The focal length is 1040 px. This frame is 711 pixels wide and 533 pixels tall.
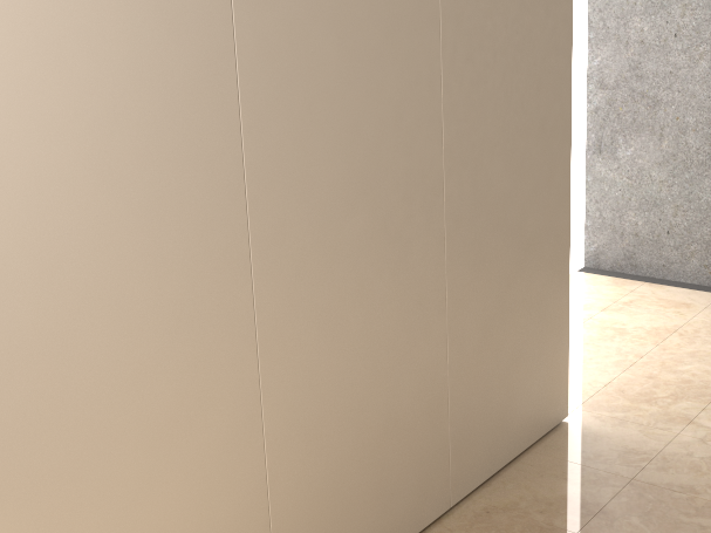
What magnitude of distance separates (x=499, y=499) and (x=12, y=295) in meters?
1.92

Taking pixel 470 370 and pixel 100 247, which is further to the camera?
pixel 470 370

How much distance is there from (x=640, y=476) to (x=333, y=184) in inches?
62.4

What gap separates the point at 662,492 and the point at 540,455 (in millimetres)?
446

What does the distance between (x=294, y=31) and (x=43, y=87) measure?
69cm

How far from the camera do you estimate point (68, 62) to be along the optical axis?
1.91m

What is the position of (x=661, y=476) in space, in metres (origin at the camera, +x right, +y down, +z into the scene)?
(1.00, 0.69, 3.42)

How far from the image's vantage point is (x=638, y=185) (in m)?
5.38

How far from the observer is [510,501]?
331 centimetres

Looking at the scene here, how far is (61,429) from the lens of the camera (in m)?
2.02

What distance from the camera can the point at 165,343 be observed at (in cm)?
220

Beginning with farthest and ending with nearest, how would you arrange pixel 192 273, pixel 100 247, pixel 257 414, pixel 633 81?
1. pixel 633 81
2. pixel 257 414
3. pixel 192 273
4. pixel 100 247

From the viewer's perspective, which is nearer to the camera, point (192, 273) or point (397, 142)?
point (192, 273)

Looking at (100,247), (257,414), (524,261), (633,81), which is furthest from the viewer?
(633,81)

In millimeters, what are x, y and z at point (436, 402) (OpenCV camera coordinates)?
(241, 405, 3103)

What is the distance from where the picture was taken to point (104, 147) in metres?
2.00

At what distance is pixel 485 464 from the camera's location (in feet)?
11.2

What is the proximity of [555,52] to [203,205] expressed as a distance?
5.31 feet

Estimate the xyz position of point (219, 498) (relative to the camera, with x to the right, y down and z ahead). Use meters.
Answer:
(-0.31, 0.53, 2.41)

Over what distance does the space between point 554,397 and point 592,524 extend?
0.66m

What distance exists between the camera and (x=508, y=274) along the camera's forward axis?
335cm

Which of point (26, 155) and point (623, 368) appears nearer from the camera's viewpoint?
point (26, 155)

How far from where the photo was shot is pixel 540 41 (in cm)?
330
